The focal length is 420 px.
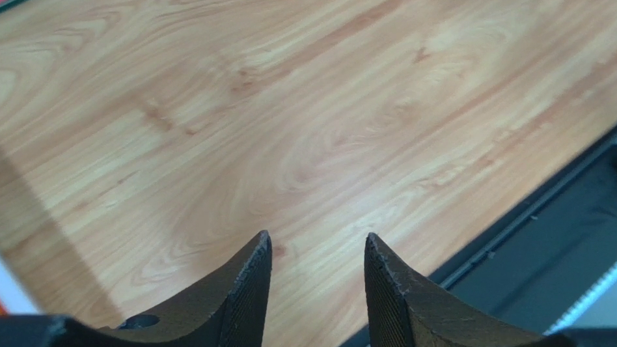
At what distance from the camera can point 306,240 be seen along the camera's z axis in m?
0.421

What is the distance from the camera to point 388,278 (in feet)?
0.326

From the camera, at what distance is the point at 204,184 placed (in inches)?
15.85

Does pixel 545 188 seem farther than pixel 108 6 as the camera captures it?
Yes

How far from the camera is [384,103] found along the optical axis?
0.451 m

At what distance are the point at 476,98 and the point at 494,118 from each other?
1.25 inches

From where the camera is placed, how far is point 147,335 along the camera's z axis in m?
0.063

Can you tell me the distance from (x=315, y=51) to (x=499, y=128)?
22.9 centimetres

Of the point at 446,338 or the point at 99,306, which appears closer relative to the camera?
the point at 446,338

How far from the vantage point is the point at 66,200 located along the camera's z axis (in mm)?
374

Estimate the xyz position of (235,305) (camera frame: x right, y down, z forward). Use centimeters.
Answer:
(-1.5, 2.7, 8.4)

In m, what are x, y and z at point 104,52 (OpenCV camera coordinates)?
(-0.186, -0.110, 0.392)

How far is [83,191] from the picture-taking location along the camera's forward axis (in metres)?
0.378

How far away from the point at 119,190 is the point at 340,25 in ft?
0.896

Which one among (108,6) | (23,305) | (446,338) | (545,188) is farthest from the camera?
(545,188)

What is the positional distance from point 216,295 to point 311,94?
1.191 ft

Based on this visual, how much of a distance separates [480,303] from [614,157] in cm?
25.8

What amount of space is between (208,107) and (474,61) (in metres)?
0.301

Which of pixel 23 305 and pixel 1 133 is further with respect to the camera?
pixel 1 133

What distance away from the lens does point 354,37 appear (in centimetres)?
44.9

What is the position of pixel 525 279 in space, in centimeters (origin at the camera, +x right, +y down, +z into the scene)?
(24.9, 12.1, 47.1)

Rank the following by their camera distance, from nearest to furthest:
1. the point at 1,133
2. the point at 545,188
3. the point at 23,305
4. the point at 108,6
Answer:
the point at 23,305 < the point at 1,133 < the point at 108,6 < the point at 545,188

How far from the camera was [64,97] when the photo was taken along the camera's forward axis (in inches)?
15.00
